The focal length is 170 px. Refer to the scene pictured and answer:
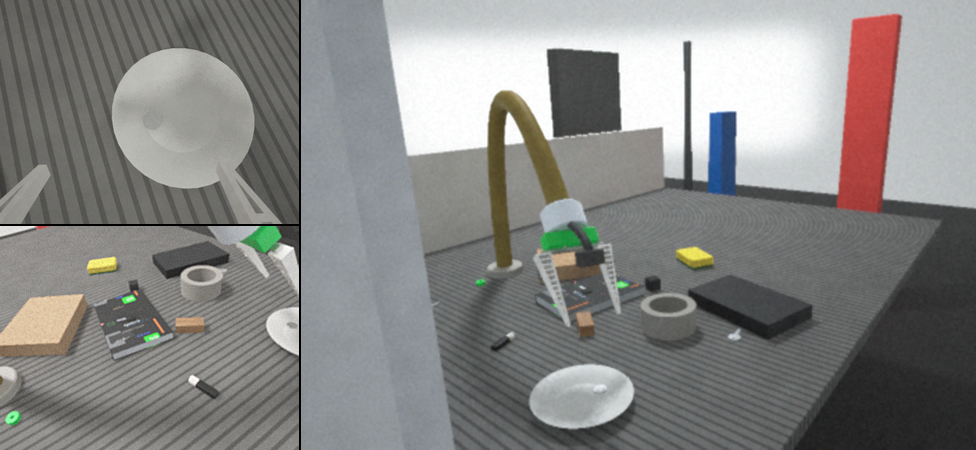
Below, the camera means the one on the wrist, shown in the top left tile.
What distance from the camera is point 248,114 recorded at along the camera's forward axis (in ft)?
0.615

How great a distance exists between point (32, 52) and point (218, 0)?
25.9 cm

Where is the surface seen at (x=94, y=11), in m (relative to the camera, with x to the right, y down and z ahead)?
(-0.073, -0.134, 0.227)

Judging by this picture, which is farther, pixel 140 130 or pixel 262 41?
pixel 262 41

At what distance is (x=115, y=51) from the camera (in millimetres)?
215

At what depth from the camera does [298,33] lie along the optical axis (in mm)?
236

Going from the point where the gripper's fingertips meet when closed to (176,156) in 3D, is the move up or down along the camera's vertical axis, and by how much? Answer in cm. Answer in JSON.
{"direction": "down", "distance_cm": 1.9}

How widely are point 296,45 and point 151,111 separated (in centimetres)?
21.9

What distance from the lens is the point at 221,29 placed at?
231mm

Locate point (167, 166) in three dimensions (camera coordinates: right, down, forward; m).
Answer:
(0.018, 0.055, 0.174)

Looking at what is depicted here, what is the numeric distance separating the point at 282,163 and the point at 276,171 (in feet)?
0.040

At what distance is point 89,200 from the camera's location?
0.174 meters

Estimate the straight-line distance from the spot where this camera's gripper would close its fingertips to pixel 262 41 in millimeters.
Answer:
249

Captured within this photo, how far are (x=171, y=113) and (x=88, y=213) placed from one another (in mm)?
134

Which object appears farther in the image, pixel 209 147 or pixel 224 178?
pixel 209 147

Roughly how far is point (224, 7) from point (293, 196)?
0.819 ft

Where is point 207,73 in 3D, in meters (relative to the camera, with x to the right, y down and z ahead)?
(0.069, -0.046, 0.202)

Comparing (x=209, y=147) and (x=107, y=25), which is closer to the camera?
(x=209, y=147)

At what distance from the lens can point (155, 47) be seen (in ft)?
0.721

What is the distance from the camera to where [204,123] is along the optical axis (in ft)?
0.639

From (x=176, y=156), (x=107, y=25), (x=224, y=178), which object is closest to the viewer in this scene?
(x=224, y=178)

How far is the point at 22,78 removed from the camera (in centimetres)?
20.0

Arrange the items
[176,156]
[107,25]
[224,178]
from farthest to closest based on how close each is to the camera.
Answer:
1. [107,25]
2. [176,156]
3. [224,178]

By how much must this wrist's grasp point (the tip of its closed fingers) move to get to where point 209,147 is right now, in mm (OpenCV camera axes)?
(74, 11, 100)

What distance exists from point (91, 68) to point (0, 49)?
0.112 meters

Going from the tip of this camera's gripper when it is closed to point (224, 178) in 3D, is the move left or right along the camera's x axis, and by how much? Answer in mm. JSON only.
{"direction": "right", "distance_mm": 43}

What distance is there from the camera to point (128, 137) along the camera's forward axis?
17.7 centimetres
